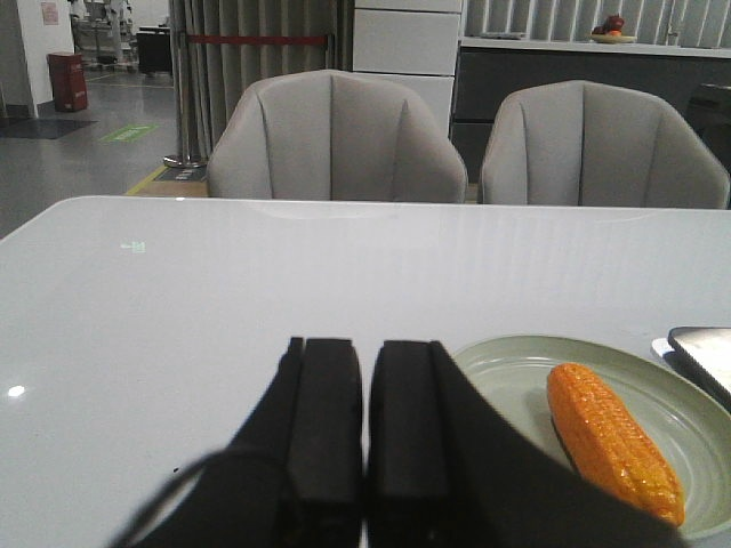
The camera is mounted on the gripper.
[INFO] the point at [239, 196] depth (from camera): 105.2 cm
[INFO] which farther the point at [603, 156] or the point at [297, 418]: the point at [603, 156]
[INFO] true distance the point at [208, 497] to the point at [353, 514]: 1.9 cm
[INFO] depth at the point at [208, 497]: 6.7 cm
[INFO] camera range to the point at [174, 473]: 35.0 cm
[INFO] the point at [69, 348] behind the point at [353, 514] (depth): 40.4 cm
